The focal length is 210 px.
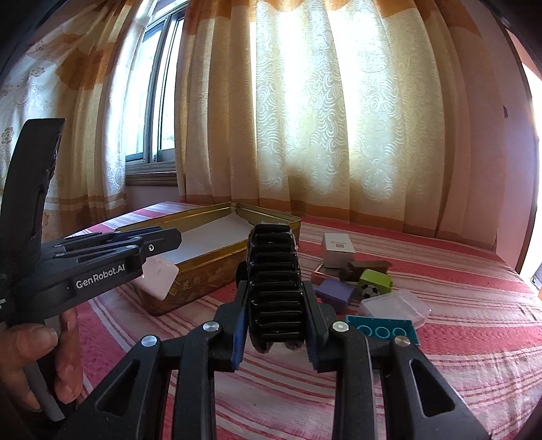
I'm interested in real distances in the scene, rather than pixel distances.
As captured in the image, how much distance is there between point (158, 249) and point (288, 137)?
20.00 inches

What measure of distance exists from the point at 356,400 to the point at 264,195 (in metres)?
0.56

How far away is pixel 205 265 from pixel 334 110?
1.453ft

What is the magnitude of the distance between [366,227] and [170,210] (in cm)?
57.3

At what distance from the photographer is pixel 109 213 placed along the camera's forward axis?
775 mm

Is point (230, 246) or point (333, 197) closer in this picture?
point (230, 246)

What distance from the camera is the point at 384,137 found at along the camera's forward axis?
16.12 inches

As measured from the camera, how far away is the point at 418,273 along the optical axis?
287mm

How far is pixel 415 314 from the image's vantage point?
0.17 m

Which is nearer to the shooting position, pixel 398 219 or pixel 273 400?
pixel 273 400

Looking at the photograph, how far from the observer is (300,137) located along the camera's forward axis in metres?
0.52

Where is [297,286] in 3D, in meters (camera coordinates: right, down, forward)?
(0.012, 0.027, 0.101)

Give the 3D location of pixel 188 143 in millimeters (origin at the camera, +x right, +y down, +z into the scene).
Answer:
(-284, -299, 607)

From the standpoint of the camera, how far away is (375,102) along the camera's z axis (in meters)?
0.38

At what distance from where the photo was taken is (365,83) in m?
0.38

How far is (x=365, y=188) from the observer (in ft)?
1.60

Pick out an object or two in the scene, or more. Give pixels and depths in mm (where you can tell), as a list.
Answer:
- purple block (335, 293): 220 mm
- clear plastic case (396, 306)
- striped cloth (457, 338)
